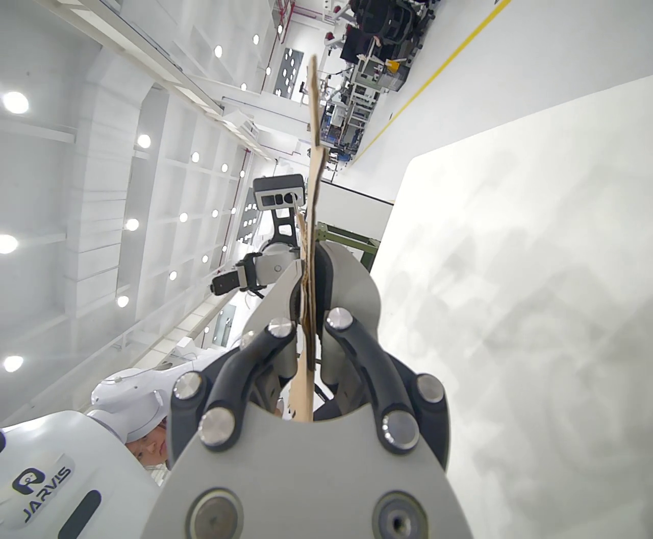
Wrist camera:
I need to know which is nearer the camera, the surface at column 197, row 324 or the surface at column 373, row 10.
The surface at column 373, row 10
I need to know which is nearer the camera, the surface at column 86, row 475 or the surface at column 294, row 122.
The surface at column 86, row 475
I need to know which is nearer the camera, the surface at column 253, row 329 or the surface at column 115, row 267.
The surface at column 253, row 329
